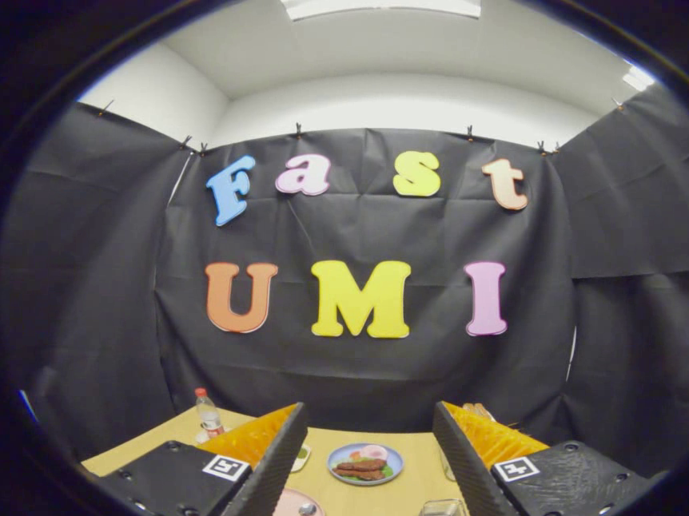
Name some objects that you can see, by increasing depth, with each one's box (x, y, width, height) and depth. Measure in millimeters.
plastic bottle: [195, 387, 30, 51], 502 mm
blue plate: [326, 443, 78, 43], 549 mm
purple letter: [464, 261, 44, 75], 859 mm
yellow letter: [311, 260, 100, 79], 884 mm
orange letter: [205, 263, 73, 70], 885 mm
orange letter: [482, 159, 46, 51], 894 mm
yellow letter: [393, 151, 47, 45], 925 mm
blue letter: [206, 155, 50, 72], 931 mm
purple letter: [276, 154, 55, 42], 933 mm

